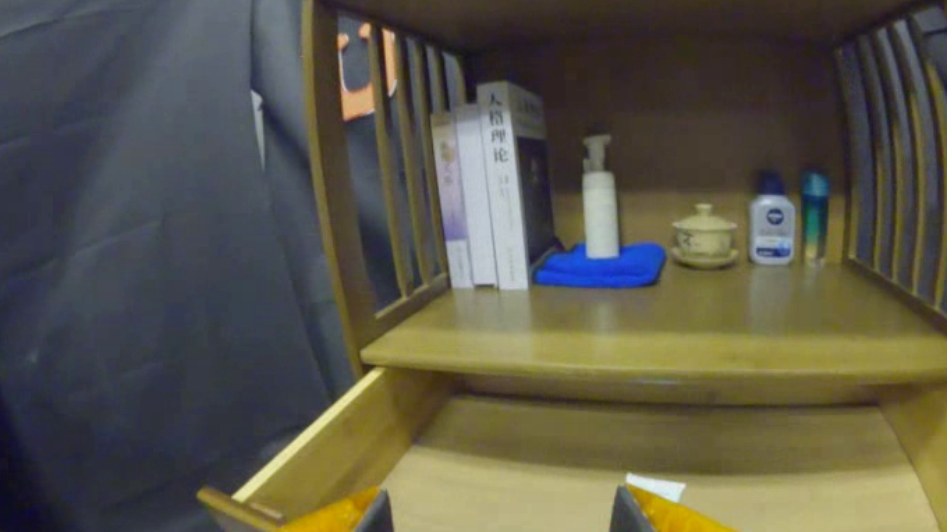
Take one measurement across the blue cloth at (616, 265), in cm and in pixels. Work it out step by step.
Real size ≈ 14.2 cm
Opposite edges: (539, 267), (661, 264)
Apparent size = √((661 − 539)² + (267 − 264)²) = 122 px
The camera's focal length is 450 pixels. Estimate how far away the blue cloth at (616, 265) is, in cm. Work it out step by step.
Distance from the camera = focal length × real size / apparent size = 450 × 14.2 / 122 = 52.4 cm
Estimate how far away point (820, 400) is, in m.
0.375
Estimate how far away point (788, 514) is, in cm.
25.7
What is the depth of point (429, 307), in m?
0.465
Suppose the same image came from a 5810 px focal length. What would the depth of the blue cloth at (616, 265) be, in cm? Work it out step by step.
Distance from the camera = focal length × real size / apparent size = 5810 × 14.2 / 122 = 676.2 cm
